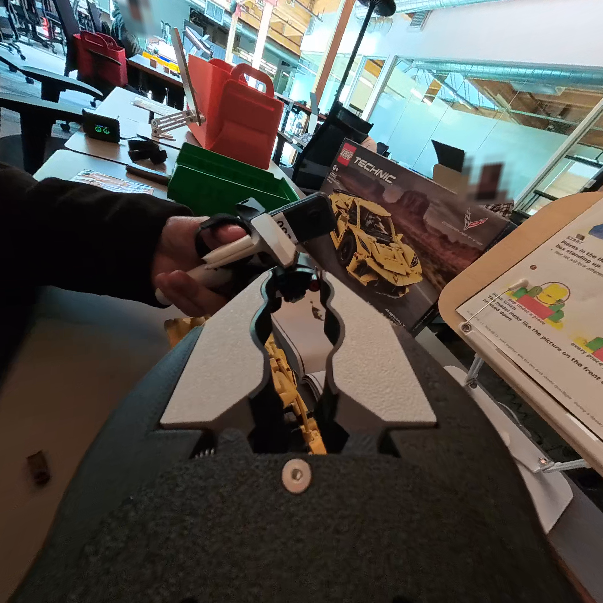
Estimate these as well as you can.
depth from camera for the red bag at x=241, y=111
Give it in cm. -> 93.8 centimetres
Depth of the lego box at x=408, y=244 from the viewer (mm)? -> 461 millimetres
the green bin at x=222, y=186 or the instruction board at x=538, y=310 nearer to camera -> The instruction board
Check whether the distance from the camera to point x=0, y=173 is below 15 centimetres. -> Nope
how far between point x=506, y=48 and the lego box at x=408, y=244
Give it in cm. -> 493.6 centimetres
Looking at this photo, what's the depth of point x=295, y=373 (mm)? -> 344 millimetres
